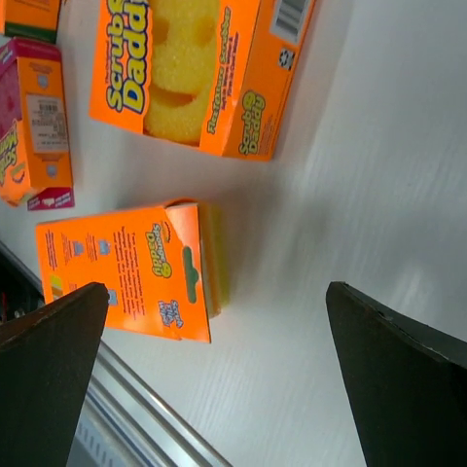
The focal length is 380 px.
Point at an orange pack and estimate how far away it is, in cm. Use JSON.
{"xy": [20, 78], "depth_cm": 32.7}
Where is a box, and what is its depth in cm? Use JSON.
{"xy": [199, 78], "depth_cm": 20.3}
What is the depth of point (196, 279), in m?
0.183
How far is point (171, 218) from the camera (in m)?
0.187
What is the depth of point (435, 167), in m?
0.170
